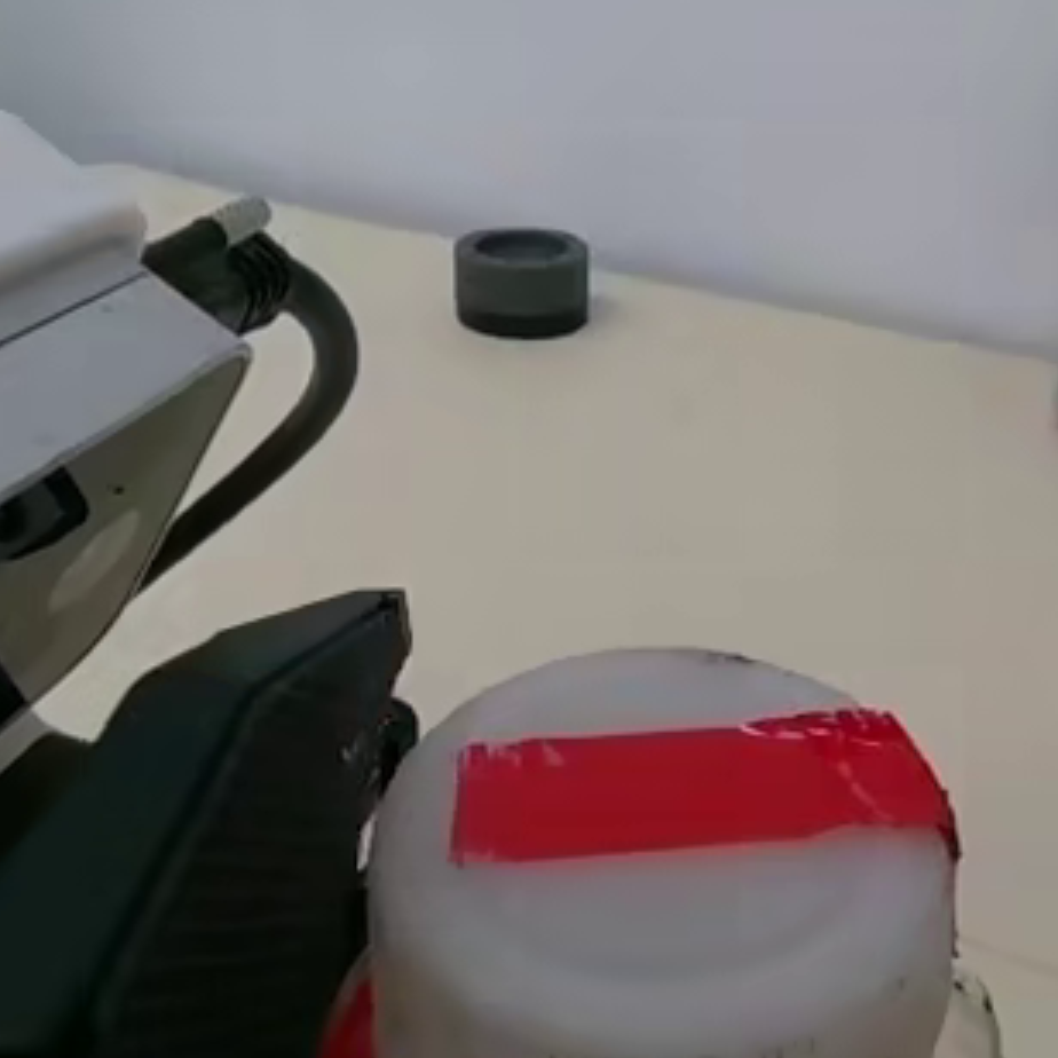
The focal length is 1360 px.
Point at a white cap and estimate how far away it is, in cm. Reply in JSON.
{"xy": [654, 1056], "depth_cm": 7.6}
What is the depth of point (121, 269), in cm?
11.5
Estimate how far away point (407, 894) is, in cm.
8.4
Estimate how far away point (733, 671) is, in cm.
10.1
